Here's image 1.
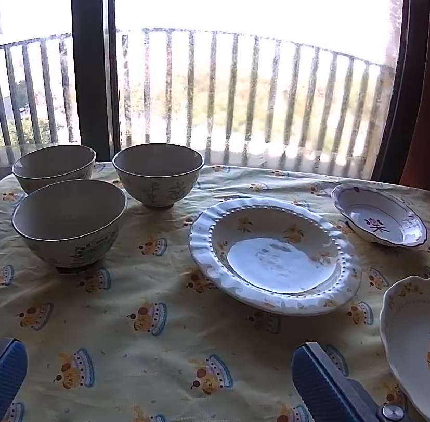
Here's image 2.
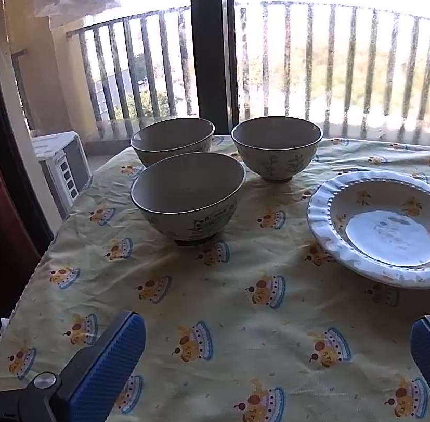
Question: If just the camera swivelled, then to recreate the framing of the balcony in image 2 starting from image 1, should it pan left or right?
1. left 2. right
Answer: 1

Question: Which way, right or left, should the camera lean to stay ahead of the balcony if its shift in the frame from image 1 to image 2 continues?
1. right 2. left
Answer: 1

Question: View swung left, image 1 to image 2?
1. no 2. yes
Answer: 2

